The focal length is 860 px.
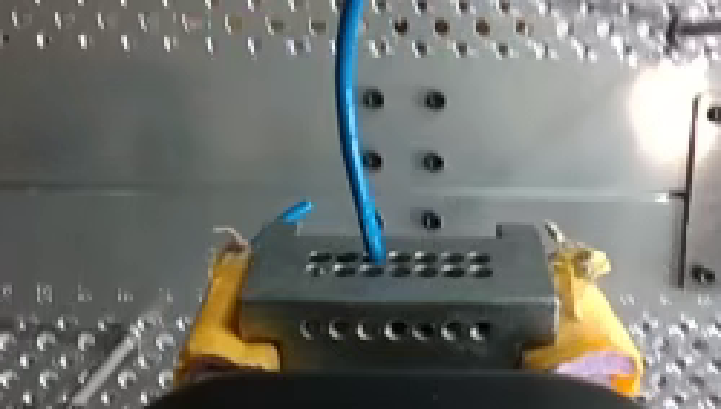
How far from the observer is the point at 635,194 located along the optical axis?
17.11 inches

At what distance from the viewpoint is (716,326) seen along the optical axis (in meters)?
0.447

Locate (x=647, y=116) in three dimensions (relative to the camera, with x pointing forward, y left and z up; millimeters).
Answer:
(427, -143, 44)

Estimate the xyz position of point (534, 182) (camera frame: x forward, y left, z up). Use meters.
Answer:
(0.434, -0.088, 0.011)

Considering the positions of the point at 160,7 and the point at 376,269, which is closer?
the point at 376,269

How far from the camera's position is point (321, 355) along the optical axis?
12.0 cm

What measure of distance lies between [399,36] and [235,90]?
8.5 centimetres

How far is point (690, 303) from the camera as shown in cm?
44.5

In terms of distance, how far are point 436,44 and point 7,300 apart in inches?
9.96

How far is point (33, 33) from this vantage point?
423 millimetres

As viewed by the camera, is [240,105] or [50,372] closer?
[240,105]

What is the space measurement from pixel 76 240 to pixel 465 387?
38.8 centimetres

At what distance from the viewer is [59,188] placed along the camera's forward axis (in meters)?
0.438

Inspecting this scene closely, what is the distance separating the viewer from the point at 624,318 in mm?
447

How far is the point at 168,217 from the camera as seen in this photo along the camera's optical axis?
0.439m

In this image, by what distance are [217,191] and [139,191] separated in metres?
0.039

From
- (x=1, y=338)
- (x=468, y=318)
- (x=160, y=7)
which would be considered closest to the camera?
(x=468, y=318)
